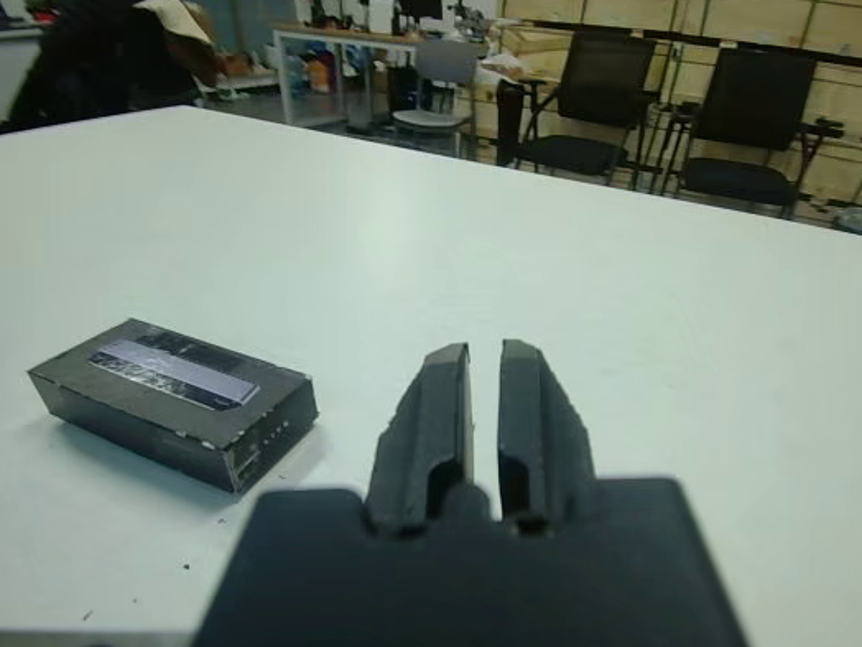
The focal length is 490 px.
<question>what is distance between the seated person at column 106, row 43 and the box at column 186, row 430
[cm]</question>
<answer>about 236.2 centimetres</answer>
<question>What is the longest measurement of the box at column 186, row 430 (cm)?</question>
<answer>about 12.4 centimetres</answer>
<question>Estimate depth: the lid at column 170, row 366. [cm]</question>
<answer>about 23.0 centimetres</answer>
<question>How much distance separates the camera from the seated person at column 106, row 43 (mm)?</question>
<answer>about 1757 millimetres</answer>
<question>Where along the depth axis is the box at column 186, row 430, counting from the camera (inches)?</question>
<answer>about 7.8 inches</answer>
